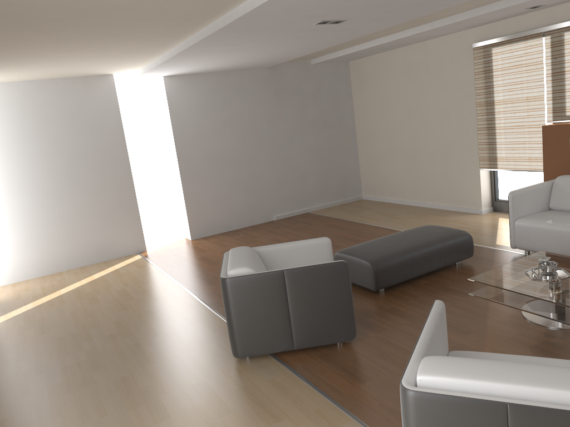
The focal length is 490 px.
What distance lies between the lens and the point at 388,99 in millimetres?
8127

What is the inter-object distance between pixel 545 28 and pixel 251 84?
421cm

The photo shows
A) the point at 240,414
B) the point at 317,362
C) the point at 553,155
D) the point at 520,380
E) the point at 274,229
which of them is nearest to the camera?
the point at 520,380

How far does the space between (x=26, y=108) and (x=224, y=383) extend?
500cm

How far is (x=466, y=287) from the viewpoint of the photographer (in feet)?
14.5

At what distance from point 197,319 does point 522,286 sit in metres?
2.71

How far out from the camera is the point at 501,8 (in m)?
5.20

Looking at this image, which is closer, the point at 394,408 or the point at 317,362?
the point at 394,408

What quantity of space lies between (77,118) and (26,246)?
1862mm

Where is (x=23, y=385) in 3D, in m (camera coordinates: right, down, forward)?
(-1.95, 1.28, 3.68)

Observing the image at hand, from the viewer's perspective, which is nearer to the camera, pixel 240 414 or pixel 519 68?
pixel 240 414

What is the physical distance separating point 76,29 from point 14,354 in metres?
2.79

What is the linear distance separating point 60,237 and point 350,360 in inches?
196

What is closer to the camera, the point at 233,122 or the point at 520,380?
the point at 520,380

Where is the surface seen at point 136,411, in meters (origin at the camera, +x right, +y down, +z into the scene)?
(-0.94, 1.25, 3.13)

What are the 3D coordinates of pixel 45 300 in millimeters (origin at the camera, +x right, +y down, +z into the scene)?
(-2746, 998, 5657)

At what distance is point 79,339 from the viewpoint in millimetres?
4400

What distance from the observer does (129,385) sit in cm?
346

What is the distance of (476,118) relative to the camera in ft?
22.0

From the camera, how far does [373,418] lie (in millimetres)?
2738

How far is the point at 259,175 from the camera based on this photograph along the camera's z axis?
8.20 meters

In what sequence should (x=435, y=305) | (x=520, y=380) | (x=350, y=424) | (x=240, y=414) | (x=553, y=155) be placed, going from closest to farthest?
(x=520, y=380)
(x=435, y=305)
(x=350, y=424)
(x=240, y=414)
(x=553, y=155)

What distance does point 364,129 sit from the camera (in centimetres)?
883
